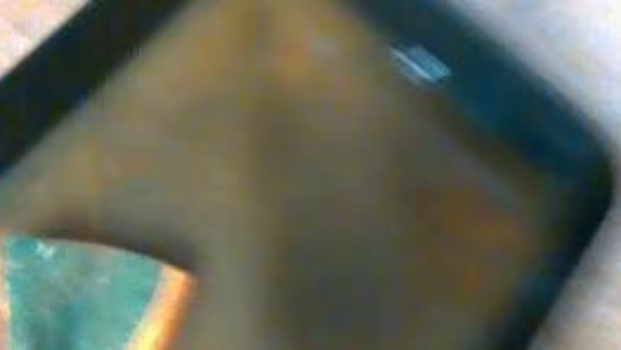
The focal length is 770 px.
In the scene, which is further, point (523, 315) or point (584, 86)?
point (584, 86)

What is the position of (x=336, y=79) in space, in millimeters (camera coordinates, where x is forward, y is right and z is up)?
(310, 11, 38)

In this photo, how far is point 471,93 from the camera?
311 mm

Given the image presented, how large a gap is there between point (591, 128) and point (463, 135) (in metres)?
0.052

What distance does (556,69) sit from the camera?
1.109ft

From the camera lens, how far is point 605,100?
33.7 cm

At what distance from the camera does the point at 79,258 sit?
0.784 ft

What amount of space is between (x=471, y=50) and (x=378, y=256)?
0.087 m

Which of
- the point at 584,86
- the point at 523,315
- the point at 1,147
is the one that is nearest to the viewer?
the point at 1,147

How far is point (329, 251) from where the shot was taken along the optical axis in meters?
0.284

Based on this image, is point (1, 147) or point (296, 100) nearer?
point (1, 147)

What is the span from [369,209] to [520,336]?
0.250 ft

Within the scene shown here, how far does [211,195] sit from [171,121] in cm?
3.2

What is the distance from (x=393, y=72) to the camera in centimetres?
31.6

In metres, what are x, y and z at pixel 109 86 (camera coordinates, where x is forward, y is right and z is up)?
(0.292, -0.071, 0.031)

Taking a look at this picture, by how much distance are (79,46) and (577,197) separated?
0.194 m

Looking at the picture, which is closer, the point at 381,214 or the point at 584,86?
the point at 381,214

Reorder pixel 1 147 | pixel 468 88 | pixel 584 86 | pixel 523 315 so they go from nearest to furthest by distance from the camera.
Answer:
pixel 1 147 → pixel 523 315 → pixel 468 88 → pixel 584 86

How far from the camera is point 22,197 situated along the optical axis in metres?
0.270

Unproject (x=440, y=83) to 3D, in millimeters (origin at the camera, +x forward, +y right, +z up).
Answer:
(317, 55, 37)

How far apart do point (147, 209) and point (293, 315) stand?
0.208 ft

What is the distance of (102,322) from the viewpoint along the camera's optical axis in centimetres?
23.5

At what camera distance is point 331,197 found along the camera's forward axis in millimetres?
291
